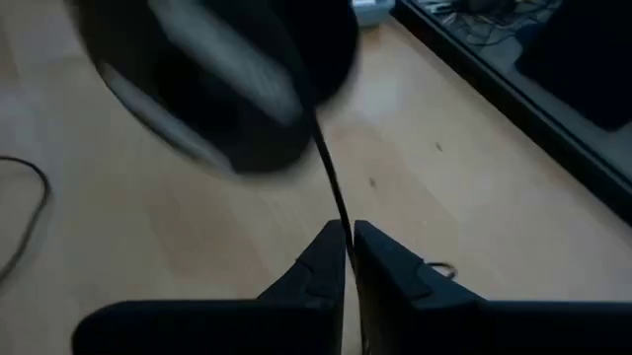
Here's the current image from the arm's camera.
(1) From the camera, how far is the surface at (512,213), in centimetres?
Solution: 23.6
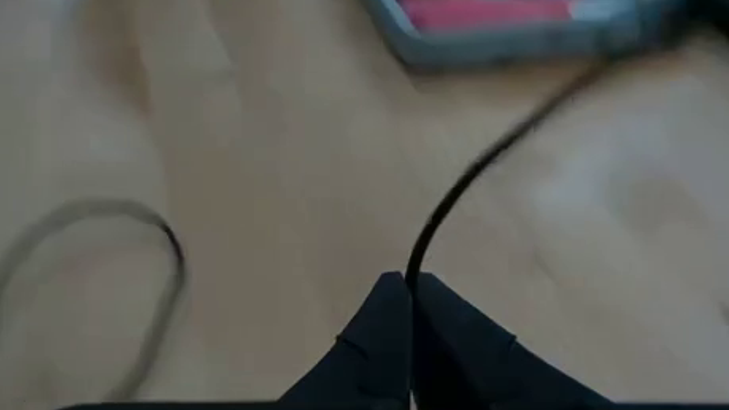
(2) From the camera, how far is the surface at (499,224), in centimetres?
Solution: 21.3
